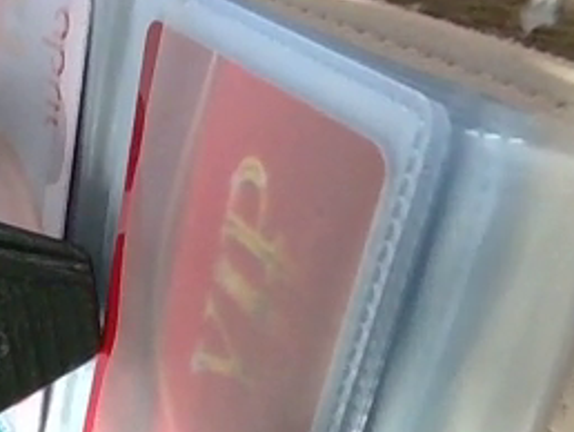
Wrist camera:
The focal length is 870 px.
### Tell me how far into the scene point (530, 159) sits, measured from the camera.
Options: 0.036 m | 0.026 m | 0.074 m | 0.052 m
0.074 m

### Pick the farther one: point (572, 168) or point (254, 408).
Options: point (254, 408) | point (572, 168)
point (254, 408)

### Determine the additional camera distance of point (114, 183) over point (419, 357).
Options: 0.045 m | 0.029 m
0.045 m

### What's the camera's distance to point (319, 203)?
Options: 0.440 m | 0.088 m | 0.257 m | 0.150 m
0.088 m

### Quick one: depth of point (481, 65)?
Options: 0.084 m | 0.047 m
0.084 m

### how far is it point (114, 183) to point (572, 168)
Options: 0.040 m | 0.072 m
0.072 m

